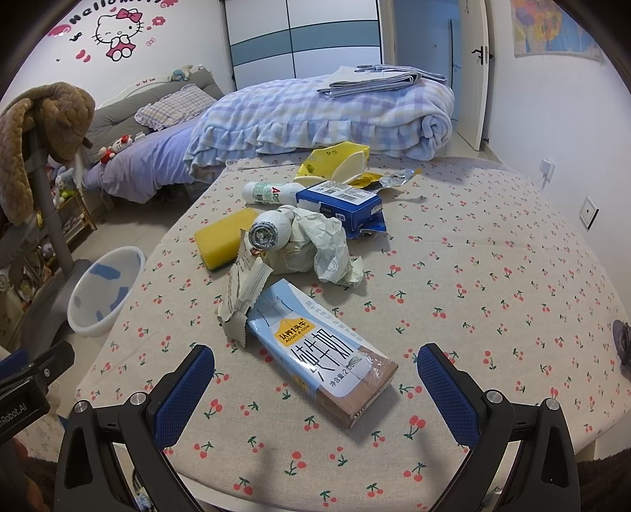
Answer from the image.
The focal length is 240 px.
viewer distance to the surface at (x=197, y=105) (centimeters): 136.9
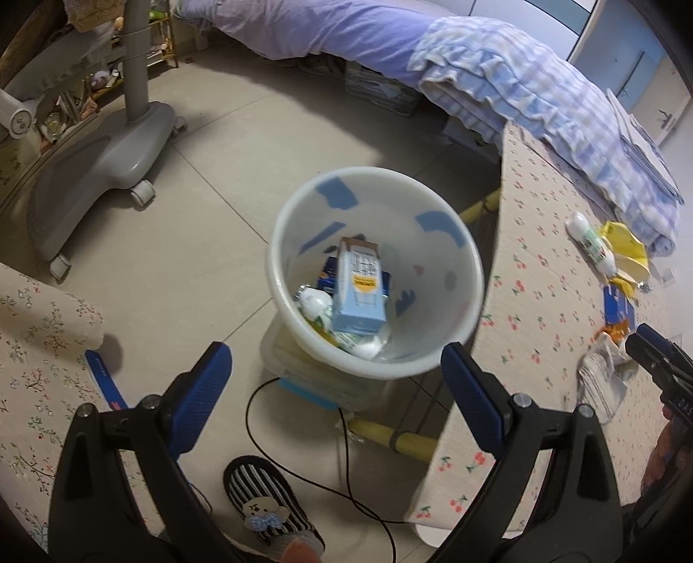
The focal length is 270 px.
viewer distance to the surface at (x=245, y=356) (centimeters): 43.9
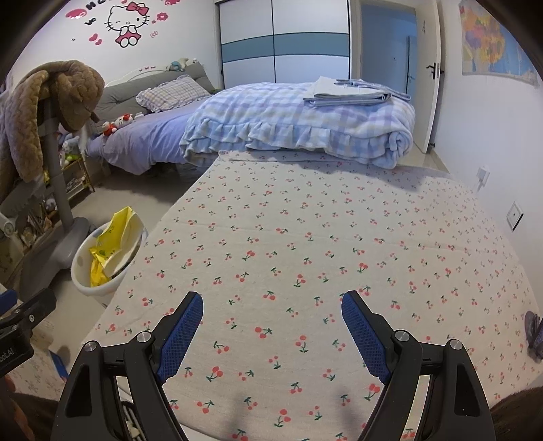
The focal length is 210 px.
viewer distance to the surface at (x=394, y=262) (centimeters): 25.7
